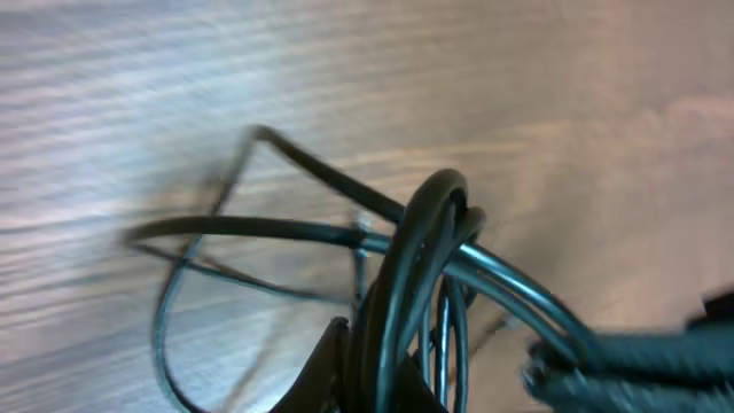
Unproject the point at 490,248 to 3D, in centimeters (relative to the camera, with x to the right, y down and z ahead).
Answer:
(10.3, 3.5, 31.3)

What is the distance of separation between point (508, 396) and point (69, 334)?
1.115ft

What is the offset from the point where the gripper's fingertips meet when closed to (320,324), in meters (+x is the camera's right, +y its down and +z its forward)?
(-0.031, 0.046, 0.159)

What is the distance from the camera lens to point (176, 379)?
0.218 metres

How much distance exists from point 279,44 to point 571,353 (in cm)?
21.5

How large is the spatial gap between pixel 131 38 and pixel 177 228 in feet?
0.338

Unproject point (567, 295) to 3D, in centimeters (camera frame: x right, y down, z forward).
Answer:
(19.5, 8.6, 36.2)

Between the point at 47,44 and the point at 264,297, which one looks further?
the point at 264,297

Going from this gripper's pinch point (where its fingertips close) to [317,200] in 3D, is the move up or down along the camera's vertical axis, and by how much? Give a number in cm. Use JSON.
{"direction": "up", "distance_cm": 3.8}

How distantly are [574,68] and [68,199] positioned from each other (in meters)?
0.389

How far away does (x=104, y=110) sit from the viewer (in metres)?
0.191

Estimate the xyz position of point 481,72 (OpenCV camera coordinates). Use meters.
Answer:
(0.088, -0.105, 0.290)

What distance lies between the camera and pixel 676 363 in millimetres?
101

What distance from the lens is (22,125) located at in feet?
0.582

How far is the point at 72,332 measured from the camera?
0.194 metres

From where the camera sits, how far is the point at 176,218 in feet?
0.687

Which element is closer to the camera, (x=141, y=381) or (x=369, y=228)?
(x=141, y=381)

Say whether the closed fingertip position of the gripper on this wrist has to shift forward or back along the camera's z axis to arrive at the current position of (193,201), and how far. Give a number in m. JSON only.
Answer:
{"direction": "forward", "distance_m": 0.117}

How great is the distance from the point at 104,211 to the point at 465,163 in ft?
0.784

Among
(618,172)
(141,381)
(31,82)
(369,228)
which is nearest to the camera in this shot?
(31,82)

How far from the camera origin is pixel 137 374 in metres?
0.209

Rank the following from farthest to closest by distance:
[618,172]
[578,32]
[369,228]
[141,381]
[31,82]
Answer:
[618,172], [578,32], [369,228], [141,381], [31,82]

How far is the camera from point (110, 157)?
0.635 feet

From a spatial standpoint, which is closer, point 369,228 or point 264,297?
point 264,297

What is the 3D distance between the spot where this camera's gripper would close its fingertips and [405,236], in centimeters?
3.6

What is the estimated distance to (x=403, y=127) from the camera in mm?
266

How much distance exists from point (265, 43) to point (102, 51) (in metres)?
0.083
